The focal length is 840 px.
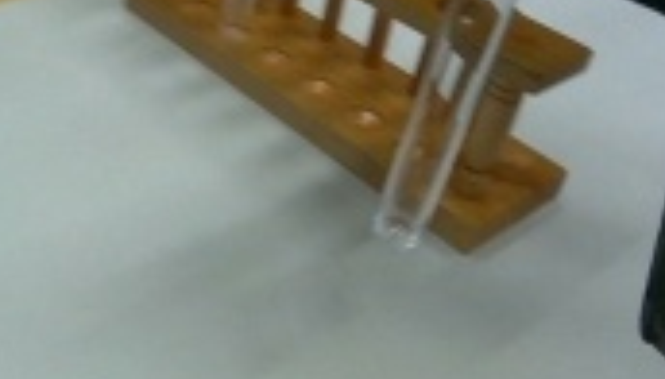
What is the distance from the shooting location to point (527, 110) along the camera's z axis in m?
0.45

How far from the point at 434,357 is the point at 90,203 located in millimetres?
146

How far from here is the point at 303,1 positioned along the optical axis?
497 millimetres

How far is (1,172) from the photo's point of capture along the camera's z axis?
0.34 metres

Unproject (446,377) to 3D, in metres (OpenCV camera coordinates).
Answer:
(0.037, 0.064, 0.303)

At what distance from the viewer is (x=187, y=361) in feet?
0.93

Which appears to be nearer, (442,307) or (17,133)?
(442,307)

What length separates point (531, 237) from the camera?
1.210 ft

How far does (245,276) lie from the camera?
32.0 centimetres

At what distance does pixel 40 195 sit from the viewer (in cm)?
33.0

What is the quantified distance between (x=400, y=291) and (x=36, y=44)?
0.23 metres

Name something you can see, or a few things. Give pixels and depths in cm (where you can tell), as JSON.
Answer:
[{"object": "wooden rack", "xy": [334, 59], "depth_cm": 42.5}, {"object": "held tube", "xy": [438, 102]}]

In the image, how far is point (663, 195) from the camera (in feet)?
1.34

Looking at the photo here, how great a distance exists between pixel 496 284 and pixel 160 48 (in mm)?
209

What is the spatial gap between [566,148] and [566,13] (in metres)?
0.15

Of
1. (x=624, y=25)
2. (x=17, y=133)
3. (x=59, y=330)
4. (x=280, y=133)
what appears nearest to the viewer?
(x=59, y=330)

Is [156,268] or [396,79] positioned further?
[396,79]

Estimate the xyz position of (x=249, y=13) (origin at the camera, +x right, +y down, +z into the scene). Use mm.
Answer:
(-44, -91, 430)
